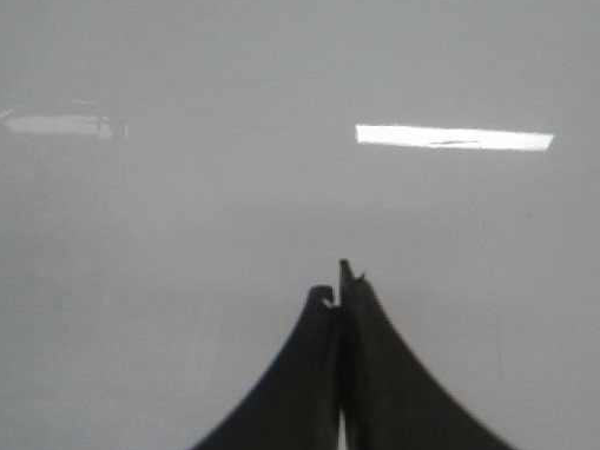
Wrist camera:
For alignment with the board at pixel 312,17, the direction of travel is left.
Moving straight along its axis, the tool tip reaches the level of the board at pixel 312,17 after 13 inches.
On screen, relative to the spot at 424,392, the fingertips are higher.
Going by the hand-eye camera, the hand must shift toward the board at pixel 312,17 up.
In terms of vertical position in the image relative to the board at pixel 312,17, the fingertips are further down.
